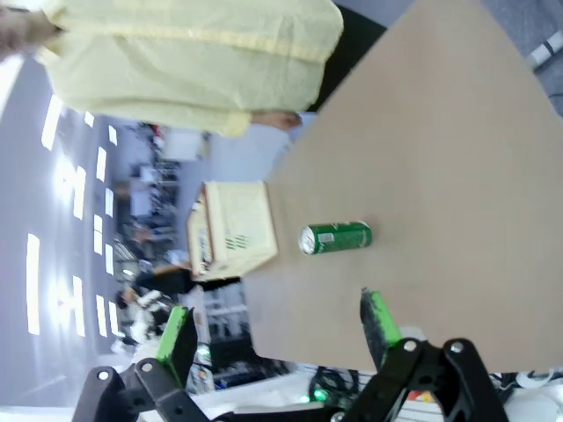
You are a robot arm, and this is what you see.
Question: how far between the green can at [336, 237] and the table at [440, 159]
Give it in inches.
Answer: Around 8.5 in

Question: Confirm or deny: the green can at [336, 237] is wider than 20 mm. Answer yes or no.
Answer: Yes

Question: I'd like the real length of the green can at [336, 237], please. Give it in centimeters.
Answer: Around 13.8 cm

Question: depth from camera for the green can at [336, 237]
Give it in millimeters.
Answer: Around 538 mm

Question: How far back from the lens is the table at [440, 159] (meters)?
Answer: Around 0.433 m

